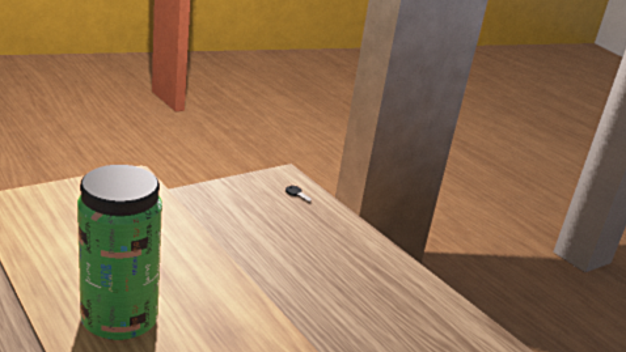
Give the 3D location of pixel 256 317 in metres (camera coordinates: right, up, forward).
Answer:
(-0.055, -0.137, 0.723)

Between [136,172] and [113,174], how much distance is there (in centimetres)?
2.1

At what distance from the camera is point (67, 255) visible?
2.514ft

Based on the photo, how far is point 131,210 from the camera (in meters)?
0.601

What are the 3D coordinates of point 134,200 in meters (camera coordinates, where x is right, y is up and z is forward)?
(-0.145, -0.020, 0.600)

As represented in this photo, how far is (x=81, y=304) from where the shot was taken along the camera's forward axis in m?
0.658

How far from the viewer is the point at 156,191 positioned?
61.9 centimetres

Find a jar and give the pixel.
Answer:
(119, 250)

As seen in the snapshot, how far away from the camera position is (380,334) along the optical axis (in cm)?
73.2

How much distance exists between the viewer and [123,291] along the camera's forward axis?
633 mm

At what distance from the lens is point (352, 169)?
6.641ft

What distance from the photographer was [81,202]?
0.616 meters
